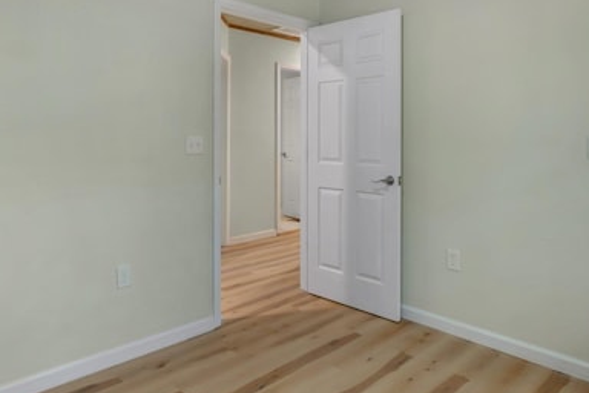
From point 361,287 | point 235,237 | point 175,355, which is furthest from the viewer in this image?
point 235,237

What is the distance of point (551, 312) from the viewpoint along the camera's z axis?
2392 millimetres

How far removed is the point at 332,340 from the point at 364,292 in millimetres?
512

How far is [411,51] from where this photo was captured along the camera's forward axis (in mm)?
2846

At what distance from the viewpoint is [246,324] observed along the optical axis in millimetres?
3109

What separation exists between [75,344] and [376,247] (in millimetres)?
1851

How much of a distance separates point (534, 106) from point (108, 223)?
2428mm

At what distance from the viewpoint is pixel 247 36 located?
5.36 meters

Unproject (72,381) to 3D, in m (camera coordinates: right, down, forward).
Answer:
(-1.11, 0.92, 2.49)

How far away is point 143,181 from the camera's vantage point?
2632 mm

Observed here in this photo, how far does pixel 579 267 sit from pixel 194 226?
2.21m

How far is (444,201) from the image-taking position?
280 centimetres

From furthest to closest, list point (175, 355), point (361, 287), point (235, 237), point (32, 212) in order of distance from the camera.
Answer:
point (235, 237)
point (361, 287)
point (175, 355)
point (32, 212)

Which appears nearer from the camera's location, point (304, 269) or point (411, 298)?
point (411, 298)

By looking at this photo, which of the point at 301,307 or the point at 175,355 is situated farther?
the point at 301,307

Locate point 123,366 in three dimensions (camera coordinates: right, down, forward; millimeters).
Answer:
(-917, 906, 2633)

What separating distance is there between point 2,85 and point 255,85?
11.7ft

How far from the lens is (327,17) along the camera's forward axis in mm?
3399

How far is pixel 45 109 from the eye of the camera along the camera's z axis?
2.26 meters

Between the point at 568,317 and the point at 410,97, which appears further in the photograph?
the point at 410,97

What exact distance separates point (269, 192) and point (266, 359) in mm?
3275

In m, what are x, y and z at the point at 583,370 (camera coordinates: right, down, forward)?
(1.49, 0.89, 2.28)

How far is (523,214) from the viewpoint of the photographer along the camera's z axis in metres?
2.43
